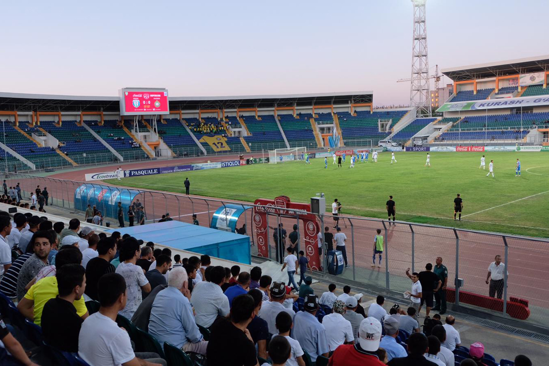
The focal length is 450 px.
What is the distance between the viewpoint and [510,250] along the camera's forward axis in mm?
16156

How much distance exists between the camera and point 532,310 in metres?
11.4

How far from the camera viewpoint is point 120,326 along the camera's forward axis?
604 centimetres

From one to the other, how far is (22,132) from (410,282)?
68601mm

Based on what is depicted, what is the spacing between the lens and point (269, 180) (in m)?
41.9

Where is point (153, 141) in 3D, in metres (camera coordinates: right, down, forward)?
(-21.24, -7.27, 78.50)

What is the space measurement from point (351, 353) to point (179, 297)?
2216 mm

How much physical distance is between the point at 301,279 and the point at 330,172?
113ft

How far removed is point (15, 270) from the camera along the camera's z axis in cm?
693

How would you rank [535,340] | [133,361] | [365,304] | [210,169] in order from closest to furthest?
[133,361]
[535,340]
[365,304]
[210,169]

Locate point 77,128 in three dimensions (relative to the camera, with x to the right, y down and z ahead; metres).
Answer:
(-32.75, -9.09, 74.38)

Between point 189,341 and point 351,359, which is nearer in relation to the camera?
point 351,359

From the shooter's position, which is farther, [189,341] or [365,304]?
[365,304]

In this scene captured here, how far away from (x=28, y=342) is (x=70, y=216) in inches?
931

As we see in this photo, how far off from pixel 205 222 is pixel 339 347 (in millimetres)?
21768

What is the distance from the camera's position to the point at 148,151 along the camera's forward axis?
76.4 metres

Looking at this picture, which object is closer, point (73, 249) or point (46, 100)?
point (73, 249)

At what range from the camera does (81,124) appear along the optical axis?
2982 inches

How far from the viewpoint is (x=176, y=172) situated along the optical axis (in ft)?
181

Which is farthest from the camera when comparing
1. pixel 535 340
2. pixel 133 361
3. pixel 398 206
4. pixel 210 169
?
pixel 210 169

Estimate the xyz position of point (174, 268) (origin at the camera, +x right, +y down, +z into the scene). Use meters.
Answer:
(-1.24, 1.06, 5.51)

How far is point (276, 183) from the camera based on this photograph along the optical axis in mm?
40000

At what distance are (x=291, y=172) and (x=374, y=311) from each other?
4103cm
